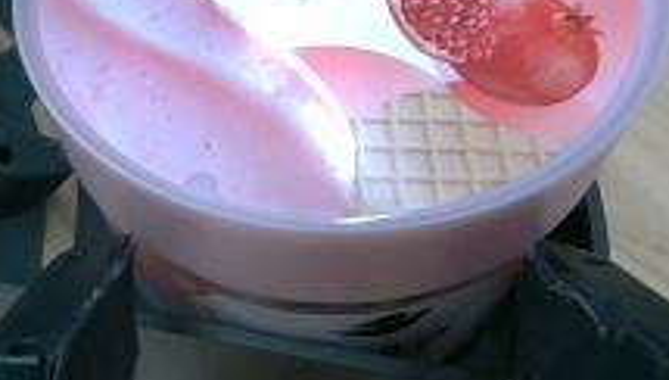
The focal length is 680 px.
depth reading for the spot at pixel (577, 316) ... 0.082 m
additional distance the spot at pixel (45, 147) beyond the spot at pixel (465, 263) ... 0.029 m
dist the spot at pixel (465, 263) to the spot at pixel (577, 316) ... 0.015 m
closer: the spot at pixel (402, 238) or the spot at pixel (434, 328) ... The spot at pixel (402, 238)
the spot at pixel (113, 341) camera range ... 0.079 m
Distance (the spot at pixel (250, 266), the spot at pixel (45, 147)) ... 0.052 m
